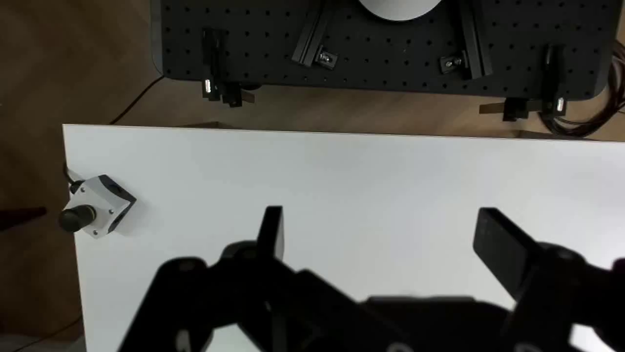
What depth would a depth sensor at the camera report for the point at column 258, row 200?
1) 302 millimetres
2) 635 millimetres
2) 635 millimetres

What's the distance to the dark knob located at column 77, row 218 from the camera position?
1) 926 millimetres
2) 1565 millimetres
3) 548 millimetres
3) 548 millimetres

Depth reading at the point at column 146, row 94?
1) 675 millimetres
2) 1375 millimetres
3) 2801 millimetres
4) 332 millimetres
2) 1375 millimetres

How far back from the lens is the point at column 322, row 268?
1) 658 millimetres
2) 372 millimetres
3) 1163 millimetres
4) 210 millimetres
1) 658 millimetres

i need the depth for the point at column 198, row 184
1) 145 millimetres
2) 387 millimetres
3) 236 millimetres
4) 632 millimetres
4) 632 millimetres

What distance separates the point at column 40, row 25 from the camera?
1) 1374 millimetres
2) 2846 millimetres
1) 1374 millimetres

